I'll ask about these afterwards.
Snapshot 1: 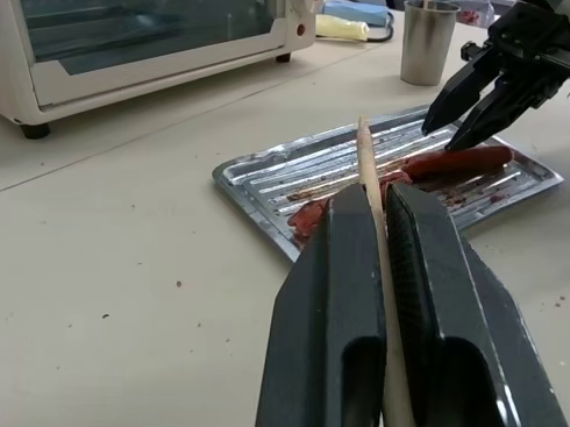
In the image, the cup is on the right.
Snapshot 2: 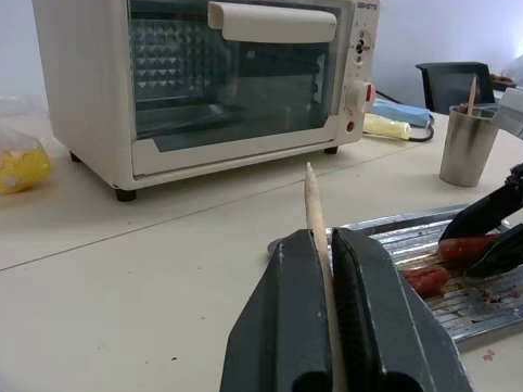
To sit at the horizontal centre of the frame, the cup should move left.
